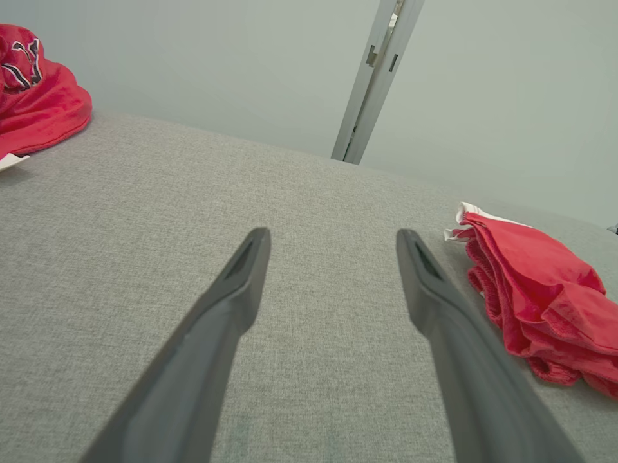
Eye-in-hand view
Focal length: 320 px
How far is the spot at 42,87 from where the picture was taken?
about 0.323 meters
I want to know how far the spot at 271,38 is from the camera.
about 0.589 meters
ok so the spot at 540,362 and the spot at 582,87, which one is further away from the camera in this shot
the spot at 582,87
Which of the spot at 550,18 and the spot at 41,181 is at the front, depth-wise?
the spot at 41,181
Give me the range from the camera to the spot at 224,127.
about 0.691 meters
